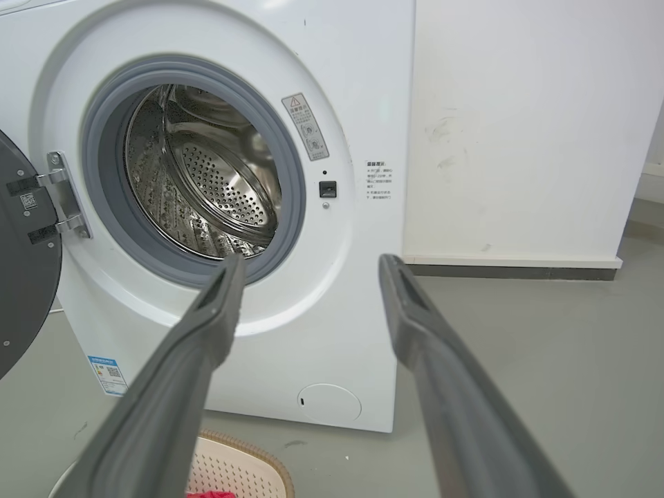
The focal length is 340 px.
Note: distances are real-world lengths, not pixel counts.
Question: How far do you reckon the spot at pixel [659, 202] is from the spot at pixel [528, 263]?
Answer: 747 mm.

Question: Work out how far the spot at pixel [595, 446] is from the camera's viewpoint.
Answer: 634 mm.

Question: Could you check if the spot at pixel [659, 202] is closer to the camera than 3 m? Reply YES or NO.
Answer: YES.

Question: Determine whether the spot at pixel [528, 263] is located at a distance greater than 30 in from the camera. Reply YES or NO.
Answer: YES.

